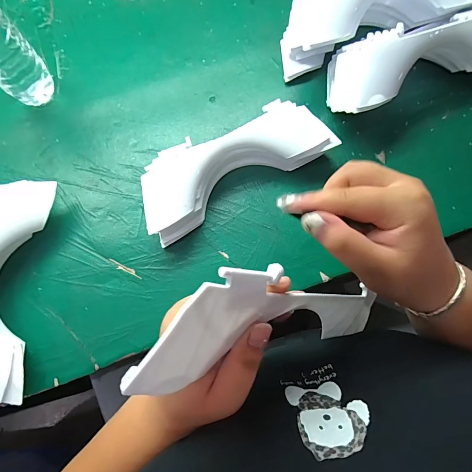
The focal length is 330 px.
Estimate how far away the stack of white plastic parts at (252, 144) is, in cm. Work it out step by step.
Edges: (146, 229), (325, 124)
Physical span ≈ 27.2 cm
Apparent span = √((325 - 146)² + (229 - 124)²) = 208 px
Distance = focal length · physical span / apparent span = 330 · 27.2 / 208 = 43.2 cm
